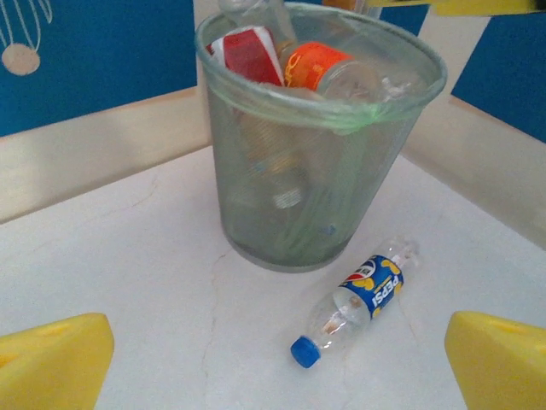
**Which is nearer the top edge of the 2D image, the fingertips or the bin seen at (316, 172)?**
The bin seen at (316, 172) is closer to the top edge than the fingertips.

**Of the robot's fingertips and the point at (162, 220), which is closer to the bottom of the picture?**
The robot's fingertips are closer to the bottom edge than the point at (162, 220).

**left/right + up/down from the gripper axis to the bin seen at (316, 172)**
Go 37 mm to the right and 39 mm down.

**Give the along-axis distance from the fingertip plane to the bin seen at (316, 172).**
234 mm along the approach axis.

